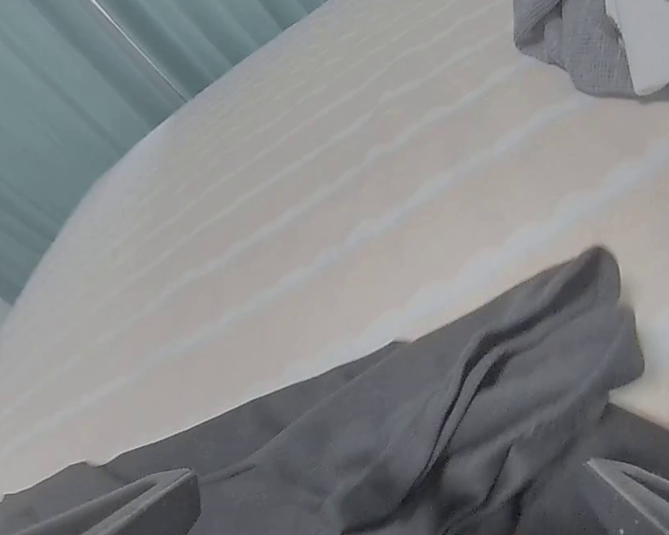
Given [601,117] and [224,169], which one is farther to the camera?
[224,169]

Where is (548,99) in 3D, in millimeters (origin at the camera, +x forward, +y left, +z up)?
(239, -137, 110)

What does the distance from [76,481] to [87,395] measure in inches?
4.53

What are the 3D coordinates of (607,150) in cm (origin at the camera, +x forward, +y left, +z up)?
(18.7, -14.2, 6.2)

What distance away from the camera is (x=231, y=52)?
1.295m

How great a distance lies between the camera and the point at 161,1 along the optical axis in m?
1.165

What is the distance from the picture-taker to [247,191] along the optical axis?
42.2 centimetres

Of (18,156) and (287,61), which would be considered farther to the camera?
(18,156)

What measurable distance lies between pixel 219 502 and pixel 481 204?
20.8 cm

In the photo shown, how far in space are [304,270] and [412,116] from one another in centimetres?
15.5

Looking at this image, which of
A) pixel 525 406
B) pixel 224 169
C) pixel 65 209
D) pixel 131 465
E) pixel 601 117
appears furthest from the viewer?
pixel 65 209

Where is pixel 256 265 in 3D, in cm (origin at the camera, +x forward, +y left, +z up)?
(32.2, 6.0, 0.2)

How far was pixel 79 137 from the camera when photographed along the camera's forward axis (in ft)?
4.784

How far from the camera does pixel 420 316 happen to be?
7.81 inches

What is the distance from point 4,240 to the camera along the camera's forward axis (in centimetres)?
177.6

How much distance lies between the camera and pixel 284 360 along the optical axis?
0.777ft

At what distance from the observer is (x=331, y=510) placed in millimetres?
154

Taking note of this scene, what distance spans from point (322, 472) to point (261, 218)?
0.242 metres

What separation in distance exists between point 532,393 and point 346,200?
0.664 feet

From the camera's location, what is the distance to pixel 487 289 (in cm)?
18.4

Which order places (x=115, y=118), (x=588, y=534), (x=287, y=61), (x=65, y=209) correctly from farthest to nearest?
(x=65, y=209)
(x=115, y=118)
(x=287, y=61)
(x=588, y=534)

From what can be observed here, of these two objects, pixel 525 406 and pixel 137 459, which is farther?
pixel 137 459

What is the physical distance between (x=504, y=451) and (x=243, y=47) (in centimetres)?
144.7
